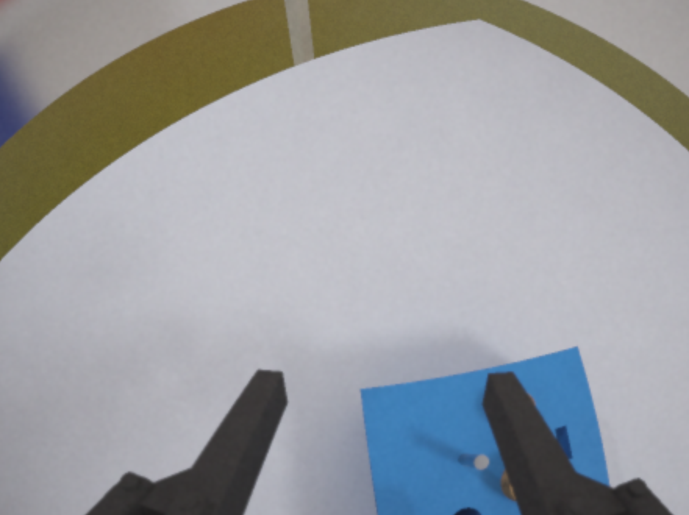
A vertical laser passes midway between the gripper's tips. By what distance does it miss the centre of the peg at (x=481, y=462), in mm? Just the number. 43
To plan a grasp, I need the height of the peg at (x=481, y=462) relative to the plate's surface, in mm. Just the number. 25
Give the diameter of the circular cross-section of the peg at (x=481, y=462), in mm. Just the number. 6
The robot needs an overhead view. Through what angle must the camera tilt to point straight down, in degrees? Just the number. 32
